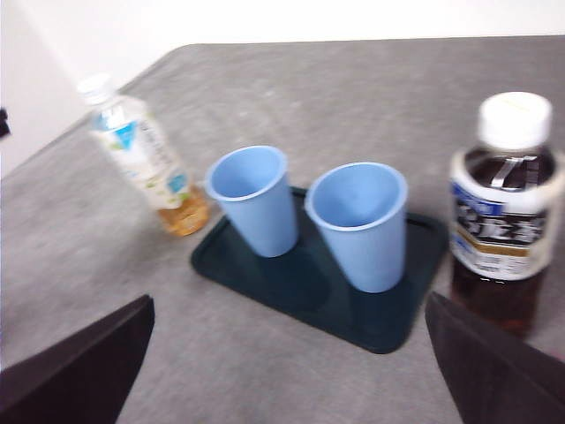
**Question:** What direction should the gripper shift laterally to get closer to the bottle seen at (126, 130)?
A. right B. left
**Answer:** B.

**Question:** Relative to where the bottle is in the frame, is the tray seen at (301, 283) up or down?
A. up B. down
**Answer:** B.

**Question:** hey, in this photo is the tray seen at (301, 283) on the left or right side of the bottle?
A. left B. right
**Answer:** B.

